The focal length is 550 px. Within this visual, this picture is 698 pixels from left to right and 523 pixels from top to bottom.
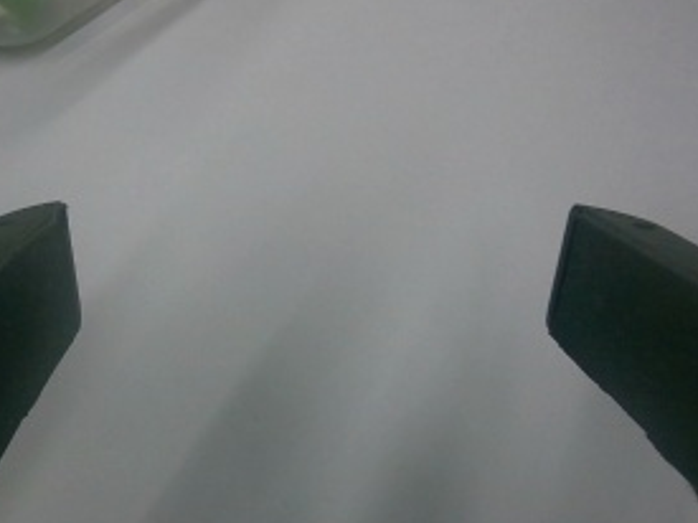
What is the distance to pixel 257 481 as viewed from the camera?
11.9 centimetres

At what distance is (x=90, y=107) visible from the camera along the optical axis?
0.181m

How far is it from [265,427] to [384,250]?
5.8 centimetres

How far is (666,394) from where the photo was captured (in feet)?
0.259

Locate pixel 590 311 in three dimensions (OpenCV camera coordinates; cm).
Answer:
(3.7, 0.8, 9.1)

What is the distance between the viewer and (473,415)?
0.428 feet

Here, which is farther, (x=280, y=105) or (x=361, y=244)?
(x=280, y=105)

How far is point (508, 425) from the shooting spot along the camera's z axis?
0.426 feet

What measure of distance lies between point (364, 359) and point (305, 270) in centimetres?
2.9

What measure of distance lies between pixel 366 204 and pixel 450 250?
0.089 ft

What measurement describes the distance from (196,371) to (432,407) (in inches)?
2.22

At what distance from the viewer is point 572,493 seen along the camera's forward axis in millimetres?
123

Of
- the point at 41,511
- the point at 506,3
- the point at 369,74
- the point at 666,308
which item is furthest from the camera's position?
the point at 506,3

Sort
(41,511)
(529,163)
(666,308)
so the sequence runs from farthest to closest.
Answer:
(529,163) > (41,511) > (666,308)

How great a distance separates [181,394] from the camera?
0.421ft

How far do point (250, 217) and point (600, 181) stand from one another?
103mm

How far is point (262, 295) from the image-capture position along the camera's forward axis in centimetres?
14.4

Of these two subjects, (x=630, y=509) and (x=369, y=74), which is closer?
(x=630, y=509)

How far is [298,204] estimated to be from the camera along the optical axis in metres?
0.161

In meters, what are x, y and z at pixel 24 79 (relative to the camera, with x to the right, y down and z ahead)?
(-0.120, -0.067, 0.187)

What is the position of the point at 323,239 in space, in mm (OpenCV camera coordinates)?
(-8, -6, 155)

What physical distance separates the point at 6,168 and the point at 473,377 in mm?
153

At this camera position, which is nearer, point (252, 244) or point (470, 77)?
point (252, 244)
